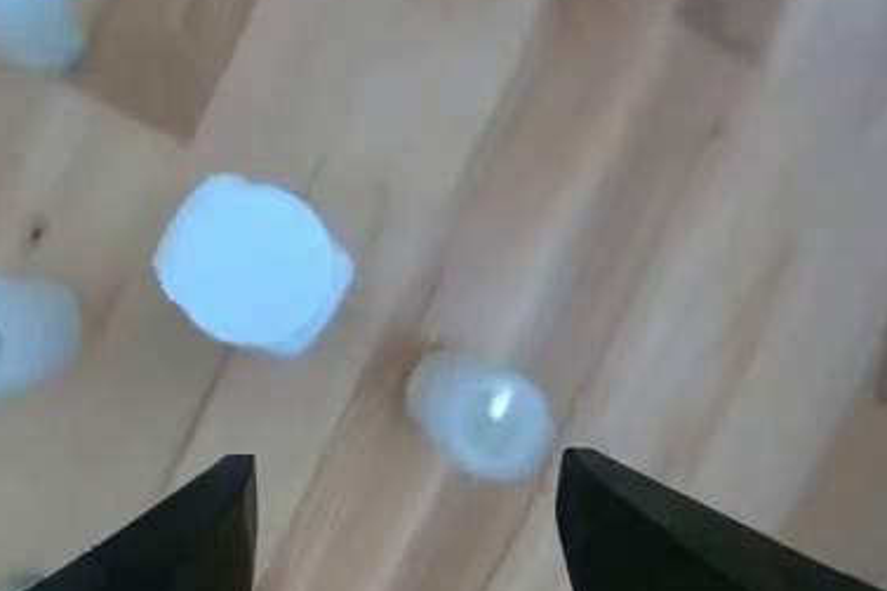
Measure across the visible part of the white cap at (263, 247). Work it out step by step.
Real span: about 3.9 cm
Edges: (215, 338), (292, 195)
Span in pixels = sqrt((292 - 215)^2 + (338 - 195)^2) = 162 px
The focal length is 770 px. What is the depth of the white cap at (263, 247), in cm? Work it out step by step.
Depth = focal length * real span / span in pixels = 770 * 3.9 / 162 = 18.5 cm
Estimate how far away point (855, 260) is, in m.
0.29
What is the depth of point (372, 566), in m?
0.28
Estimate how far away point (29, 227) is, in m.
0.26
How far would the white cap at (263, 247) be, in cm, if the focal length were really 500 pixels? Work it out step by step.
Depth = focal length * real span / span in pixels = 500 * 3.9 / 162 = 12.0 cm
